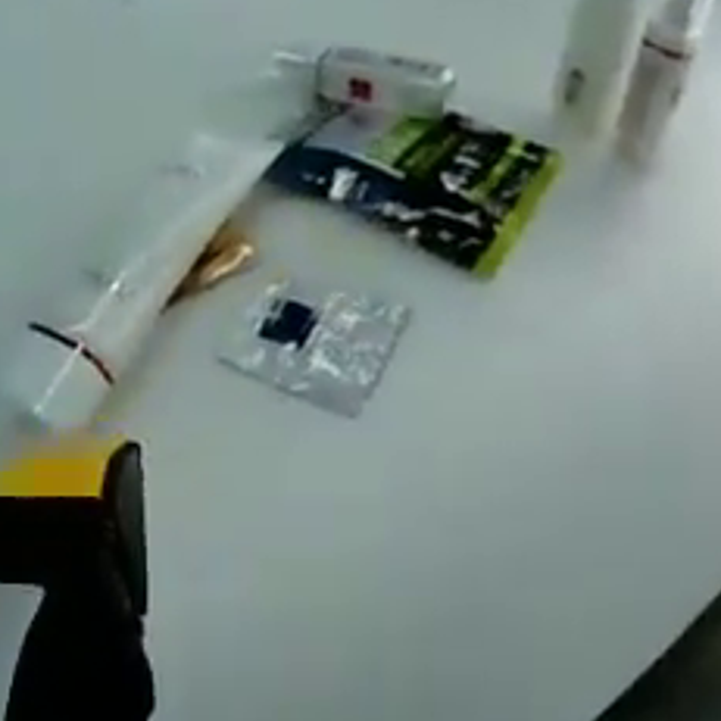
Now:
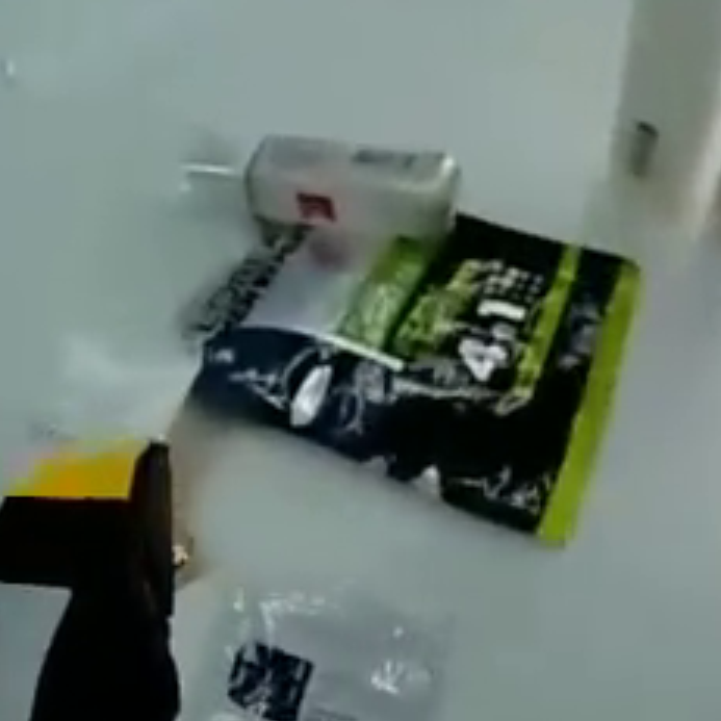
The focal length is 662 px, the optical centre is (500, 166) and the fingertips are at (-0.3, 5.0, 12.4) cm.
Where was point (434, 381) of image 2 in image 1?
[421, 188]
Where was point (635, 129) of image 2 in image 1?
[569, 73]
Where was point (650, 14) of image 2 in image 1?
[587, 0]
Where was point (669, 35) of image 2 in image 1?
[596, 14]
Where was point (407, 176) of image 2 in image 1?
[423, 75]
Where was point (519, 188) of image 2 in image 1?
[490, 105]
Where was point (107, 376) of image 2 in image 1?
[219, 146]
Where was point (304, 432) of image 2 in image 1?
[336, 202]
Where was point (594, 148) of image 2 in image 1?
[544, 86]
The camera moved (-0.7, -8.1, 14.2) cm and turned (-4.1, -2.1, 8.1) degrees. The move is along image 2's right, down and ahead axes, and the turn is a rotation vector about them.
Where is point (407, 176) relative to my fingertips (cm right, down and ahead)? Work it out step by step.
Same point in image 1: (423, 75)
Lens distortion: small
Corrected for the turn = (423, 75) rotated by (4.1, 2.1, -8.1) degrees = (431, 37)
Shift in y = 37 - 176 = -139 px
Pixels from centre = 37 - 166 = -129 px
Depth = (focal length × move down - pixels from centre × move ahead) / shift = (662 × (-8.1) - (-129) × 14.2) / (-139) = (-5362.2 - (-1831.8)) / (-139) = -3530.4 / (-139) = 25.4 cm
Right of the camera = (x - centre x) × depth / focal length = (407 - 500) × 25.4 / 662 = -3.6 cm
Down from the camera = (y - centre y) × depth / focal length = (176 - 166) × 25.4 / 662 = 0.4 cm
From the fingertips = (right, down, depth) - fingertips = (-3.6, 0.4, 25.4) - (-0.3, 5.0, 12.4) = (-3.3, -4.6, 13.0) cm
Is that point where the fingertips would close? no
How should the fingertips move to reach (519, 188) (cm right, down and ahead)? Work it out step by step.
Same point in image 1: (490, 105)
Lens distortion: small
Corrected for the turn = (490, 105) rotated by (4.1, 2.1, -8.1) degrees = (502, 57)
Shift in y = 57 - 188 = -131 px
Pixels from centre = 57 - 166 = -109 px
Depth = (focal length × move down - pixels from centre × move ahead) / shift = (662 × (-8.1) - (-109) × 14.2) / (-131) = (-5362.2 - (-1547.8)) / (-131) = -3814.4 / (-131) = 29.1 cm
Right of the camera = (x - centre x) × depth / focal length = (519 - 500) × 29.1 / 662 = 0.8 cm
Down from the camera = (y - centre y) × depth / focal length = (188 - 166) × 29.1 / 662 = 1.0 cm
From the fingertips = (right, down, depth) - fingertips = (0.8, 1.0, 29.1) - (-0.3, 5.0, 12.4) = (1.1, -4.0, 16.7) cm
Is that point where the fingertips would close? no
